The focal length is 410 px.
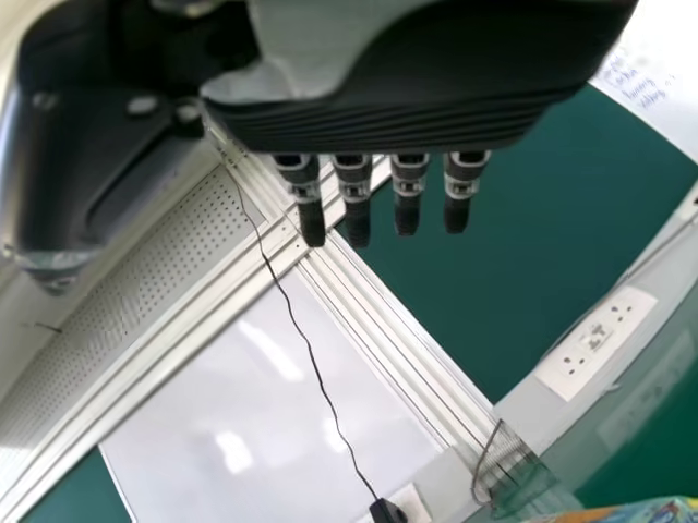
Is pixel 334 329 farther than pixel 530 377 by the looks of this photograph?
Yes

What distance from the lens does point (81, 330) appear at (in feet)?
2.861

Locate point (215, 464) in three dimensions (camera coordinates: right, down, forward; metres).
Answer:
(-0.306, 0.396, 0.710)

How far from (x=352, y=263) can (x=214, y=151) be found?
44.0cm

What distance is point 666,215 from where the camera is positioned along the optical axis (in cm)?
65.2

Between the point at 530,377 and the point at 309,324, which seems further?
the point at 309,324

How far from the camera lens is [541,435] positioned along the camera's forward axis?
0.524m

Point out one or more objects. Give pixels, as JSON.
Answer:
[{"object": "packet", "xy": [644, 512]}]

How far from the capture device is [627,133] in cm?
72.7

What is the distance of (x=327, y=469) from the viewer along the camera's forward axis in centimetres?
66.6

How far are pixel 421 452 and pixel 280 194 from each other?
23.52 inches

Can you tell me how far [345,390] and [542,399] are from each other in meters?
0.341

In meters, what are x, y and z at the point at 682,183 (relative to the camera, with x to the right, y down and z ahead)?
(0.606, -0.153, 0.662)

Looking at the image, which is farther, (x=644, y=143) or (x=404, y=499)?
(x=644, y=143)

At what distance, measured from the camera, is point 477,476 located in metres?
0.551

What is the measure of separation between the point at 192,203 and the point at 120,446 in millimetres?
592

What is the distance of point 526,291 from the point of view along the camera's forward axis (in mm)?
688

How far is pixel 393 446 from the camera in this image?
0.663 metres
